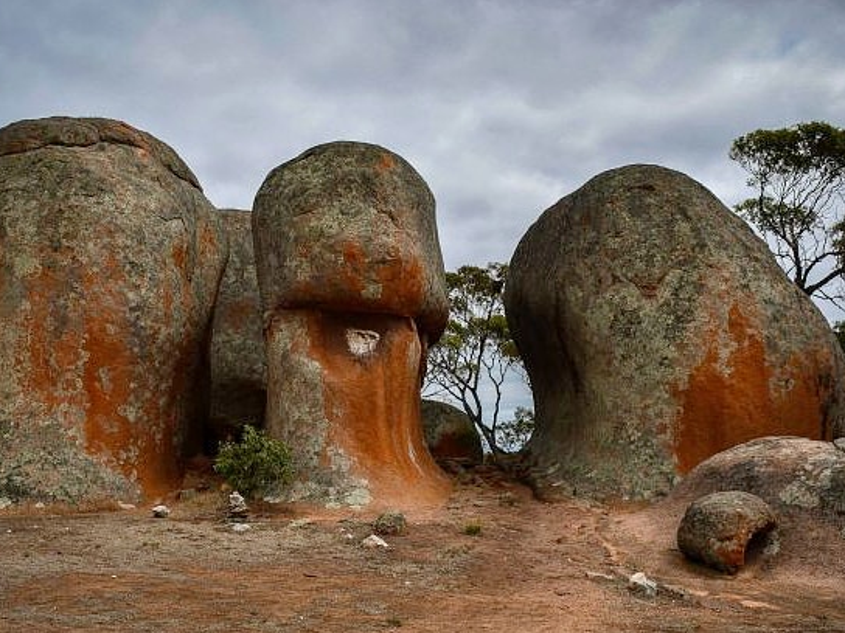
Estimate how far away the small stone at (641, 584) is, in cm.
756.8
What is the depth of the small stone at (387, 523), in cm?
981.2
